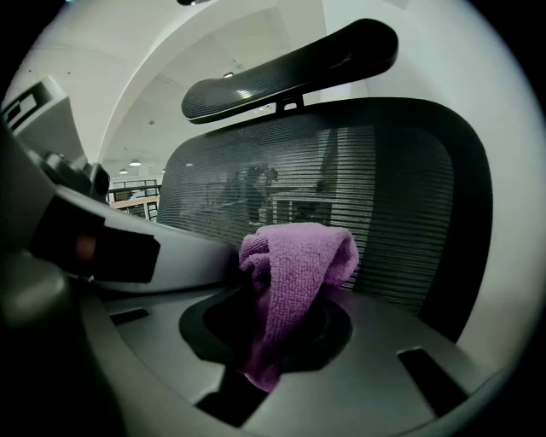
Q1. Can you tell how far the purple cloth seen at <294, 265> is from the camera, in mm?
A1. Approximately 67 millimeters.

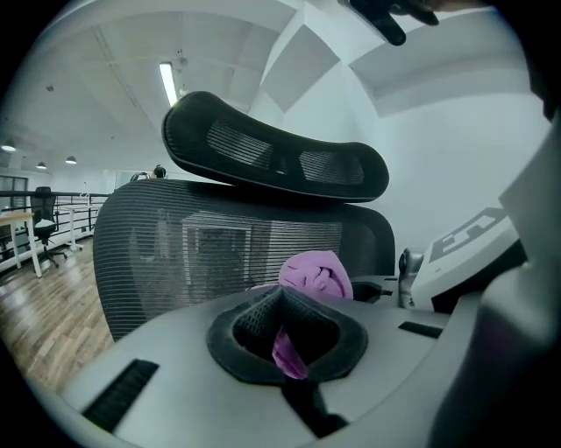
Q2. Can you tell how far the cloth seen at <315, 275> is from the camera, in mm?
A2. Approximately 134 millimeters.

